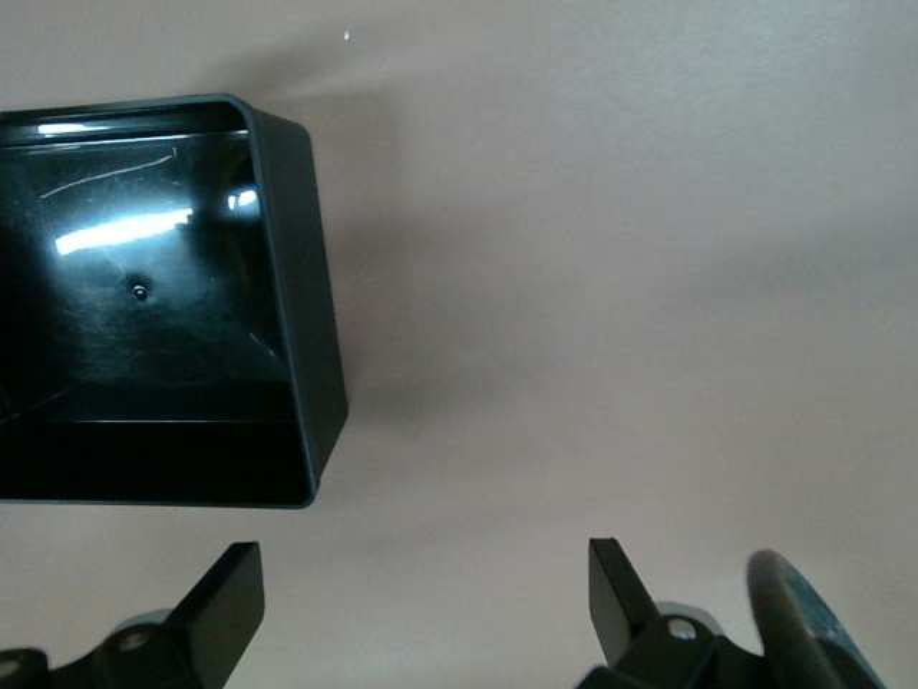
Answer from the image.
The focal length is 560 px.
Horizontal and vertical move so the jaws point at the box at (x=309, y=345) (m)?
0.080 meters left, 0.041 meters up
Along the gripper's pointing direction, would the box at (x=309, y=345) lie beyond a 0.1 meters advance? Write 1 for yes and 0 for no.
1
